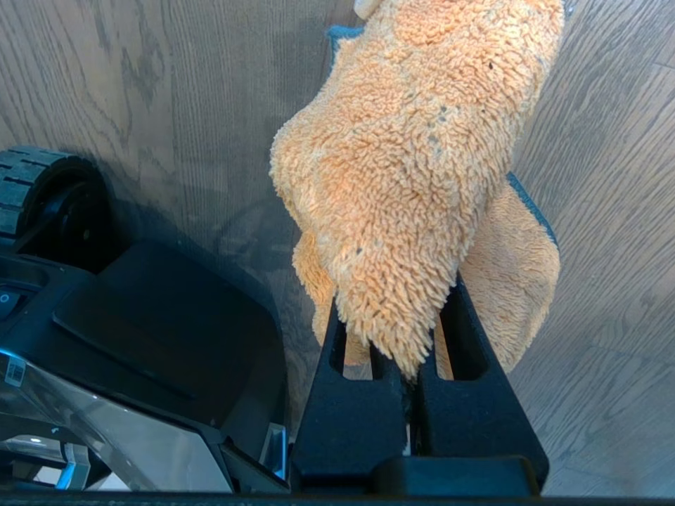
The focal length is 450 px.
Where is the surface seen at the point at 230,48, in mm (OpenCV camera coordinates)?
(-90, -173, 387)

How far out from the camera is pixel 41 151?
0.447 meters

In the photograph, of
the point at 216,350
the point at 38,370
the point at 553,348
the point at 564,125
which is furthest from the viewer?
the point at 553,348

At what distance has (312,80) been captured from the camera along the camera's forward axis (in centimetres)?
39.0

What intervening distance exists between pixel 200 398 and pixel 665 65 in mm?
442

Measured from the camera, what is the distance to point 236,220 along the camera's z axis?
0.517m

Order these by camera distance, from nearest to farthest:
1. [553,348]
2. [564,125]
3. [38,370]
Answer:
[38,370] → [564,125] → [553,348]

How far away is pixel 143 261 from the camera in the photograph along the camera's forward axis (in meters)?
0.500

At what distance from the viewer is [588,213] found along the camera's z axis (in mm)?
417

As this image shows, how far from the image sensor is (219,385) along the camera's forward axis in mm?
410

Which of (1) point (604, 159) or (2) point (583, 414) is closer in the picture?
(1) point (604, 159)

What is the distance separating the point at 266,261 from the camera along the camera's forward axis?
1.807 ft

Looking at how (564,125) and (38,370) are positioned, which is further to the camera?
(564,125)

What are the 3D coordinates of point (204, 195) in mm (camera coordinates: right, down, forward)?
(-145, -63, 503)

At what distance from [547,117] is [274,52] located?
233 mm

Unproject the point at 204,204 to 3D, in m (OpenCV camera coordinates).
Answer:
(-0.148, -0.053, 0.512)

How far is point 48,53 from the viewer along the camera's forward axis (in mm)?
422

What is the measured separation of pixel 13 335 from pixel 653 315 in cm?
59.4

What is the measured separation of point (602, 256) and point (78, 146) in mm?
561

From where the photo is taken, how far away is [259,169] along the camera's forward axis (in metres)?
0.464

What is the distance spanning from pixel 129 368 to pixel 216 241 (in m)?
0.229

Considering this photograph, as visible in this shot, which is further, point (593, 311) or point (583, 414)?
point (583, 414)

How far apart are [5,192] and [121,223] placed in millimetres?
152
